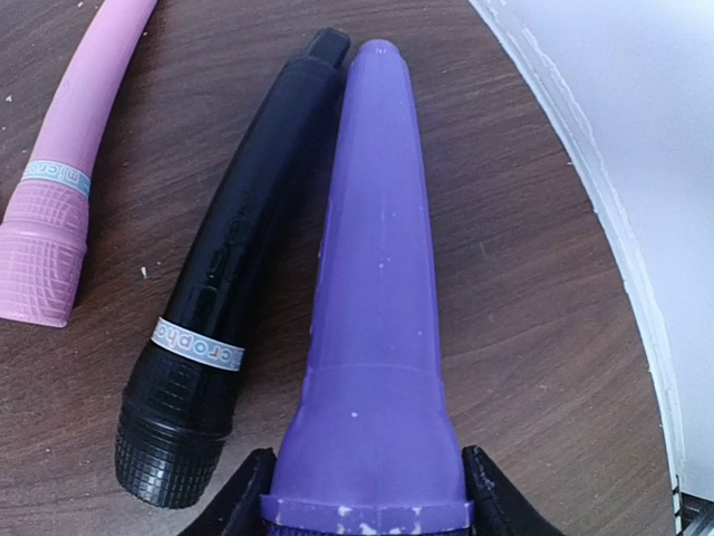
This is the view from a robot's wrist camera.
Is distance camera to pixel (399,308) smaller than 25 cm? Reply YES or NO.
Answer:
YES
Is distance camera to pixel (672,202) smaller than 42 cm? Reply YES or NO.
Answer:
YES
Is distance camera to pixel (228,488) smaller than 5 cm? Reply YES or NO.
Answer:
NO
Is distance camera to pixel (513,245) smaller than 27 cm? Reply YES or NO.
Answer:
YES
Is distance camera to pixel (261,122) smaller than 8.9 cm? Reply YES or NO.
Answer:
NO
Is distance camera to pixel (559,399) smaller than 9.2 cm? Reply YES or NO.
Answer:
NO
